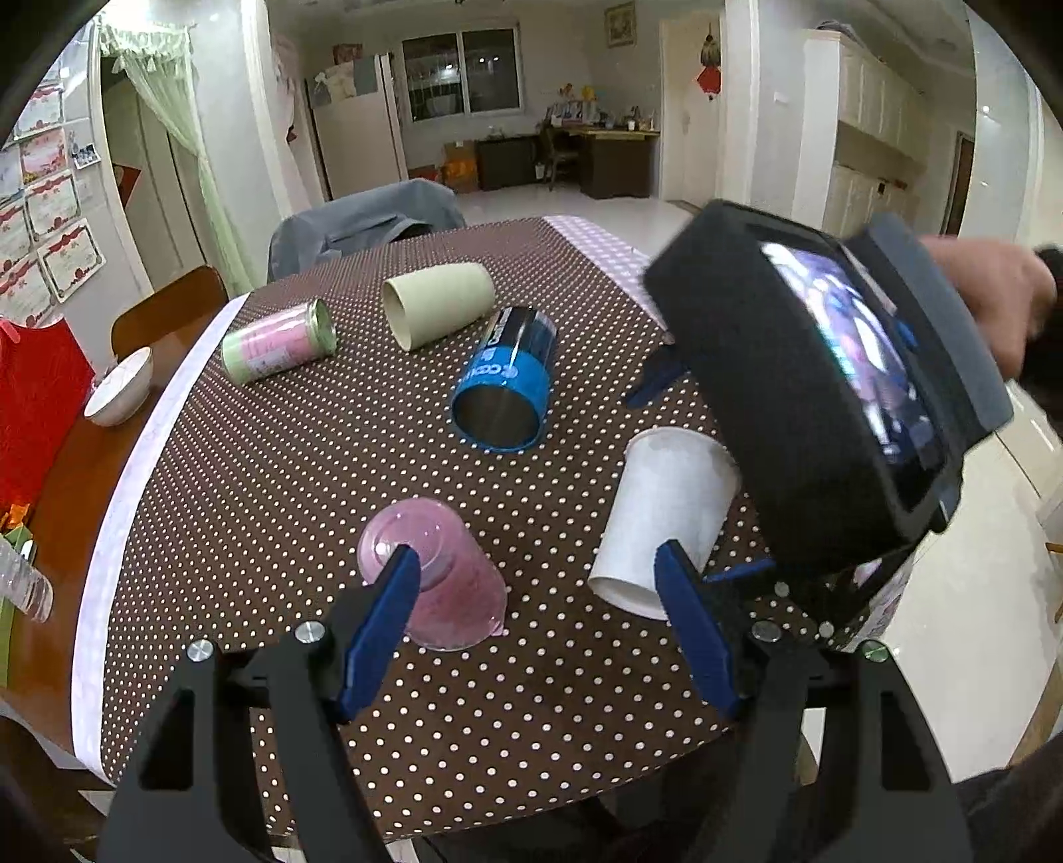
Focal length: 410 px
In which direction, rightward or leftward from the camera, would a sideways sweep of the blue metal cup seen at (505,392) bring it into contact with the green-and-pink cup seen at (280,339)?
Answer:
leftward
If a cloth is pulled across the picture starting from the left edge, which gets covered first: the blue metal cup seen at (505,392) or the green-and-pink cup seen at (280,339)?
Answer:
the green-and-pink cup
